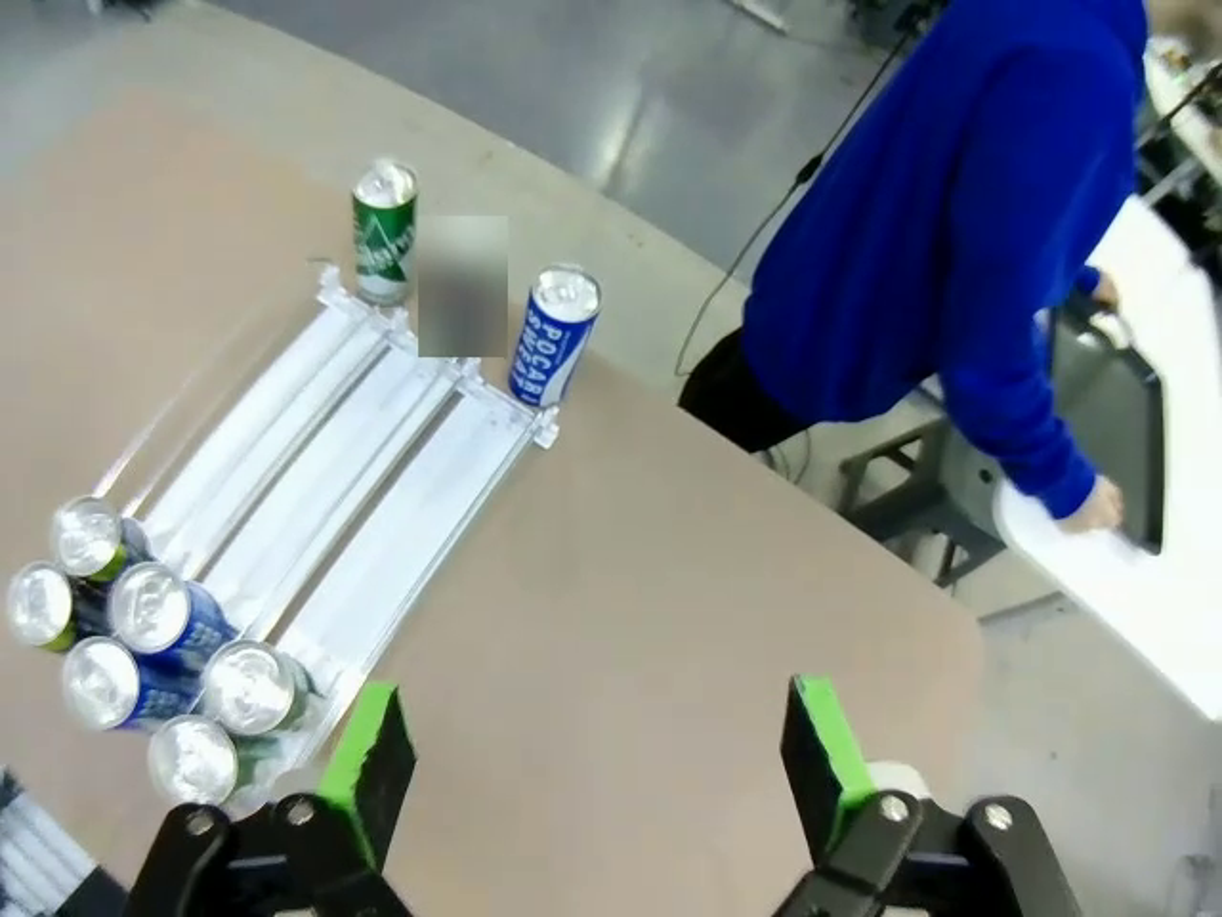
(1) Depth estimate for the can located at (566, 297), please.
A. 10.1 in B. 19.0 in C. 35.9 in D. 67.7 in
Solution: B
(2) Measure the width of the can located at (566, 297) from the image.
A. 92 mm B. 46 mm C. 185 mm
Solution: B
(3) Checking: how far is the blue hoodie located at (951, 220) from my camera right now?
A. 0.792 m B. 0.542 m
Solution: B
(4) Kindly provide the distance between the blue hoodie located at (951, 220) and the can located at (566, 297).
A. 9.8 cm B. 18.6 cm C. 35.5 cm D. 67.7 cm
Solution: C
